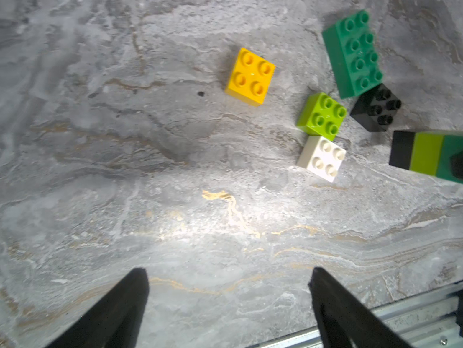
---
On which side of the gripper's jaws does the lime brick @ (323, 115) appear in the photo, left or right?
right
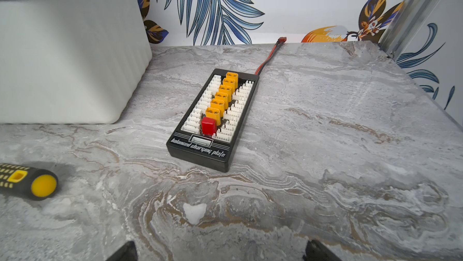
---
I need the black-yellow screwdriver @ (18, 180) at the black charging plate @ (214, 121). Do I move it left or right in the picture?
right
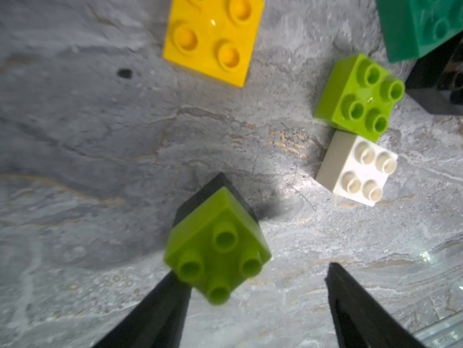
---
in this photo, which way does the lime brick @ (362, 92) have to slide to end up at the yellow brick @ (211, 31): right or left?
left
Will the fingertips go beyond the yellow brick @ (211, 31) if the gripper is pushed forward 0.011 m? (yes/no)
no
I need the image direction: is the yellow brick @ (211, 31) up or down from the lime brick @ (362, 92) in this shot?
up
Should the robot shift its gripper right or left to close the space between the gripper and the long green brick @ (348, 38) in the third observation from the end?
right
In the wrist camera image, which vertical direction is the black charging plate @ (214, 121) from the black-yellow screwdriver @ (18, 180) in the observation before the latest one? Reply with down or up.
up
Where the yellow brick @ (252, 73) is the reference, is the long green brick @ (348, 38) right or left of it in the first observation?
right
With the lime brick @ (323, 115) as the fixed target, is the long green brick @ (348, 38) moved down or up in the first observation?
down
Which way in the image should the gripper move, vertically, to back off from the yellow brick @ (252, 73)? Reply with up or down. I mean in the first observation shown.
down
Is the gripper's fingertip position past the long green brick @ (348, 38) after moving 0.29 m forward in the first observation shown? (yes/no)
yes
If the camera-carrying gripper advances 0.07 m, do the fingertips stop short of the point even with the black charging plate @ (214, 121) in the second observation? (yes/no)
yes
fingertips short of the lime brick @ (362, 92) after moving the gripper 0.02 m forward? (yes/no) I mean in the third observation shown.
yes
